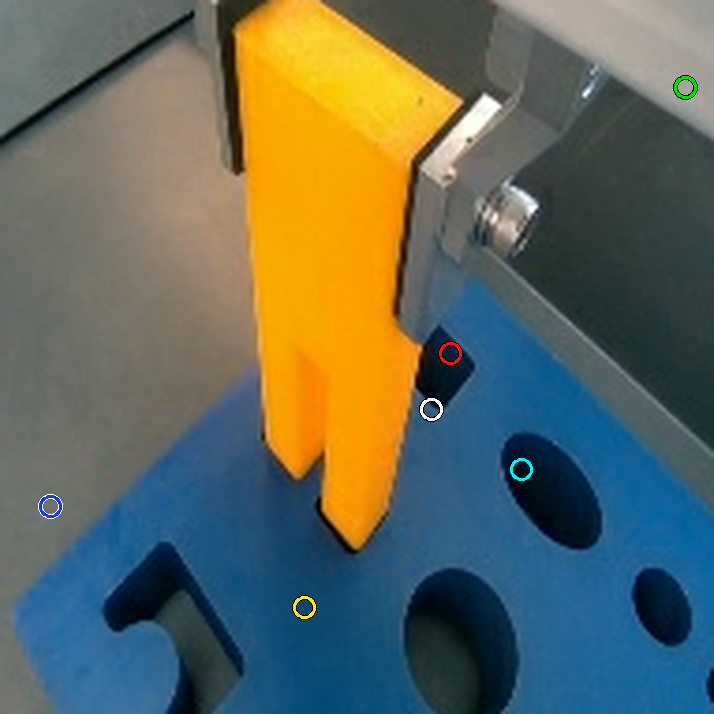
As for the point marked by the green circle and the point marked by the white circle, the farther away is the point marked by the white circle.
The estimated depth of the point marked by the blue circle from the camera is 271 mm.
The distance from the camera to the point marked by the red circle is 288 mm.
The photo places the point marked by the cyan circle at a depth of 280 mm.
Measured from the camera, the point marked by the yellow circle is 220 mm away.
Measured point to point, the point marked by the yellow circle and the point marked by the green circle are 187 mm apart.
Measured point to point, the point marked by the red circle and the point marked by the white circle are 34 mm apart.
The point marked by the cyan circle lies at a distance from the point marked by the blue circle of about 225 mm.
